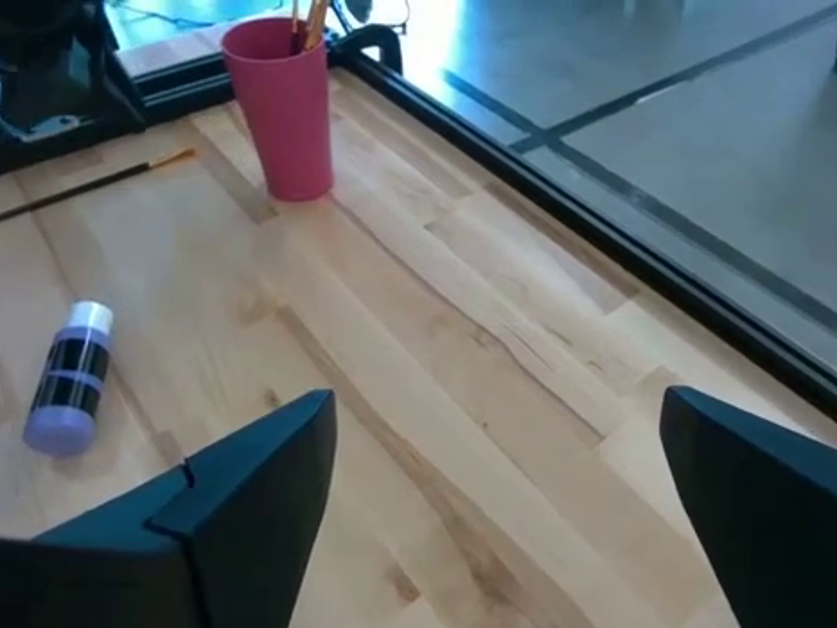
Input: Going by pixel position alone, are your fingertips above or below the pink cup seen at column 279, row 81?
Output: below
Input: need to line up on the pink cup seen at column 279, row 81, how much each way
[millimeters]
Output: left: 142; up: 67
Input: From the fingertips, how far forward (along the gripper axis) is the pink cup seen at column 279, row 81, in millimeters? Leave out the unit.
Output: 359
